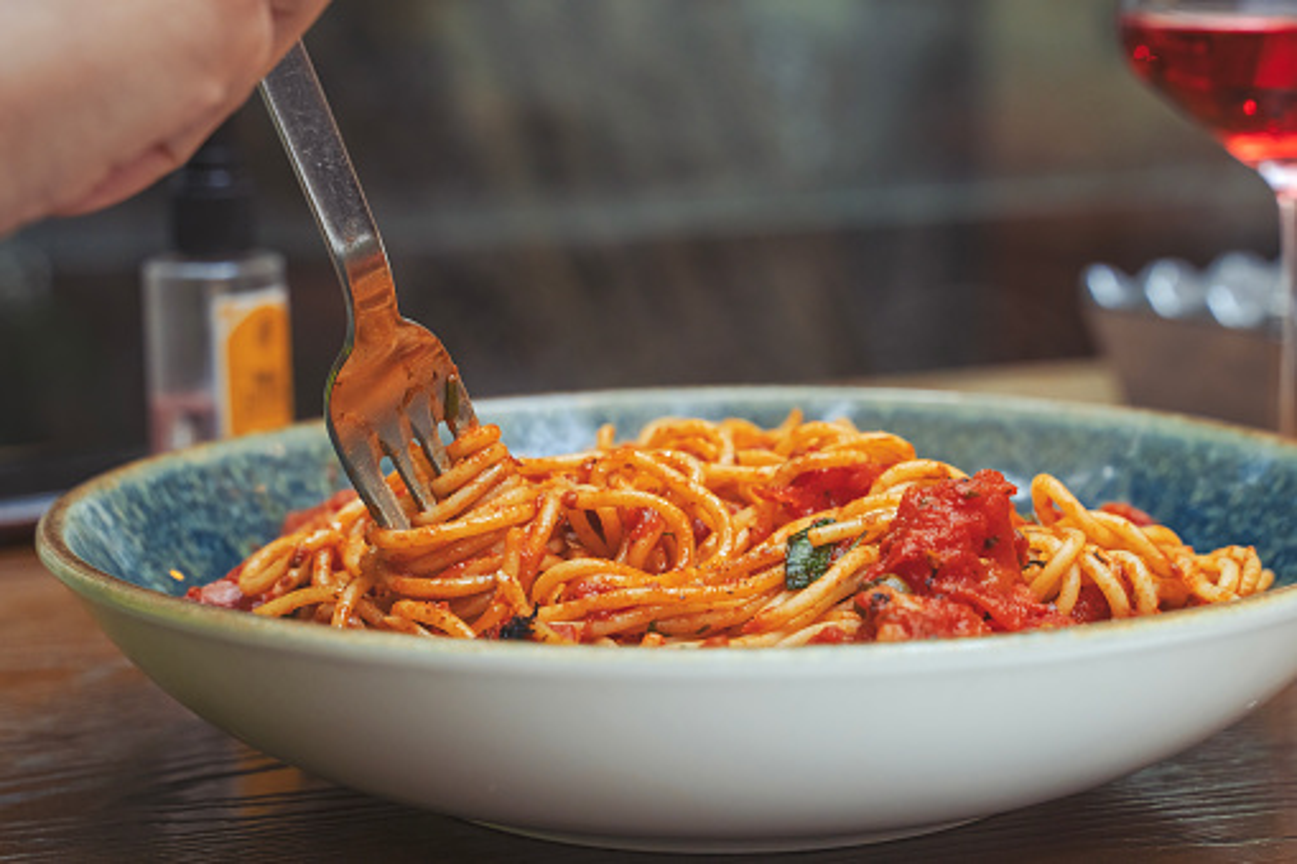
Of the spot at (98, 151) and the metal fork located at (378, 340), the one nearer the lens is the spot at (98, 151).
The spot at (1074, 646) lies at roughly 356 mm from the camera.
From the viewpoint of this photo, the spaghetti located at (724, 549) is 463 mm away.
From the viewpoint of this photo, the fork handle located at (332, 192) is 427 mm away.
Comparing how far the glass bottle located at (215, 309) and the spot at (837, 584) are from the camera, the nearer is the spot at (837, 584).
